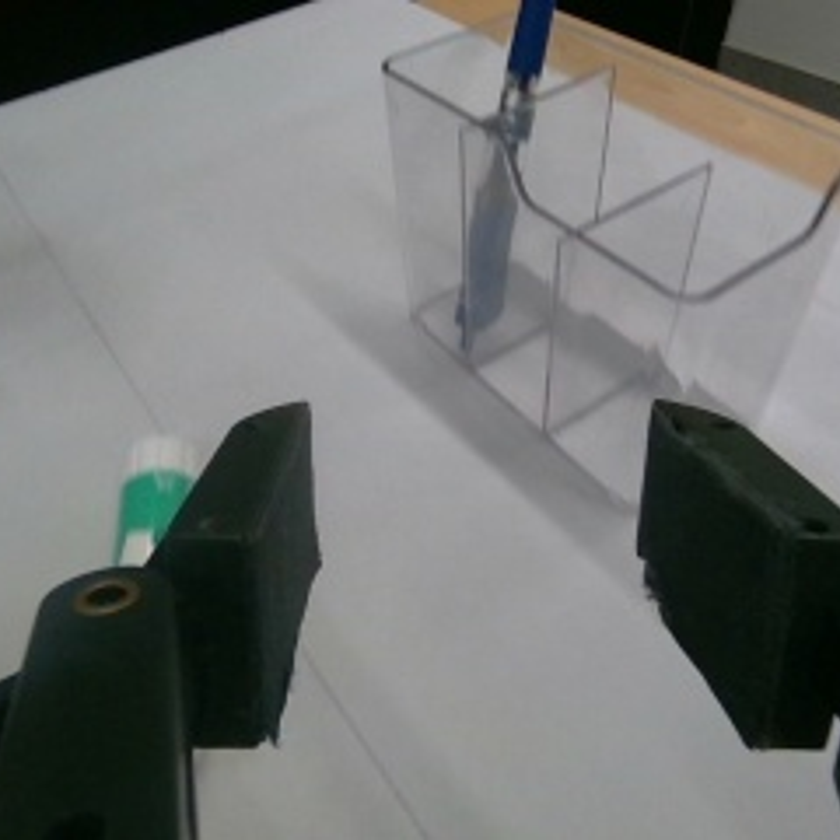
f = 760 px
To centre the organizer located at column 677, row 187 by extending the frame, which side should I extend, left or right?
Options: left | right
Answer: right
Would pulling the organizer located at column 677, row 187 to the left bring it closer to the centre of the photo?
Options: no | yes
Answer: yes
